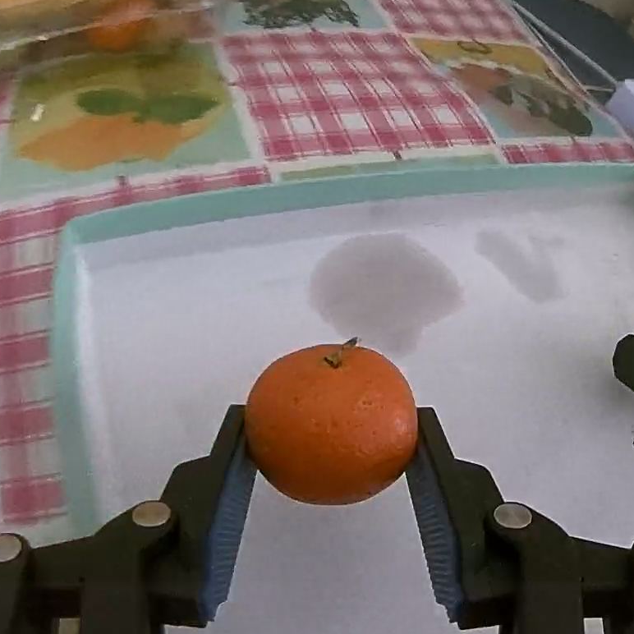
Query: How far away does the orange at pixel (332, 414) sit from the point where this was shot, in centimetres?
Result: 9.4 centimetres
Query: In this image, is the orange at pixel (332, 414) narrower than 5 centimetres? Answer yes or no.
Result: yes
